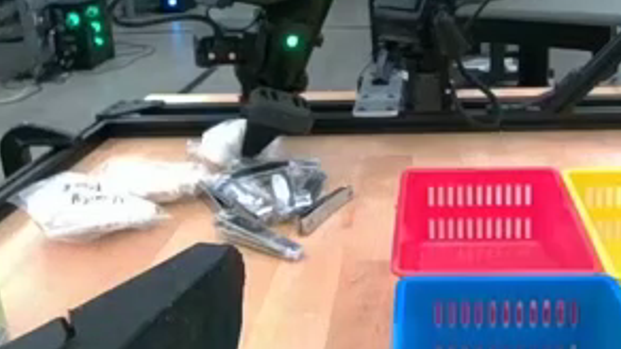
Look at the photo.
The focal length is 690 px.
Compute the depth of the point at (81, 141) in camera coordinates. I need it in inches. 30.8 in
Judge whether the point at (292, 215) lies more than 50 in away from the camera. nope
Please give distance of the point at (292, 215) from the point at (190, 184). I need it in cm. 11.6 cm
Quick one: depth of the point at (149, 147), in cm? 79.5 cm
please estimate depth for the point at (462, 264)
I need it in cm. 51.2 cm
